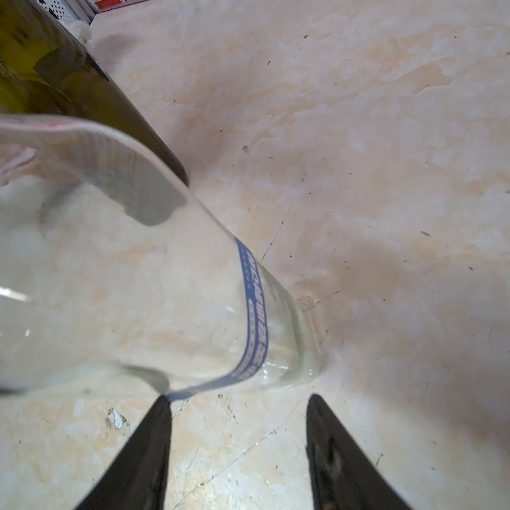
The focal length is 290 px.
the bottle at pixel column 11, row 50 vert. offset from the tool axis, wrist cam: up: 11.1cm
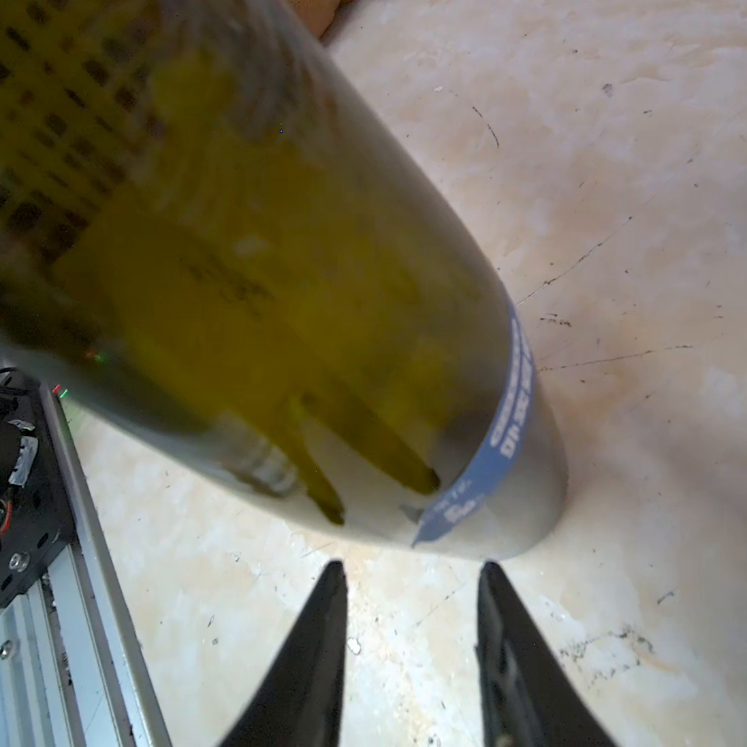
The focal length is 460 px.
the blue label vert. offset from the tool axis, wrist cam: up: 1.4cm
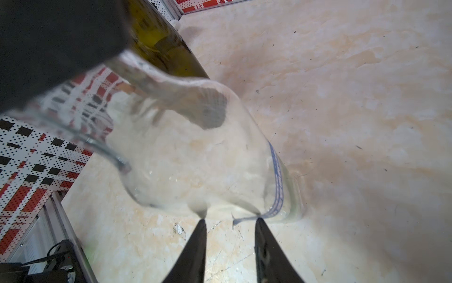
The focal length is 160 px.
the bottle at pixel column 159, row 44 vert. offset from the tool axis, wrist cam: up: 9.8cm
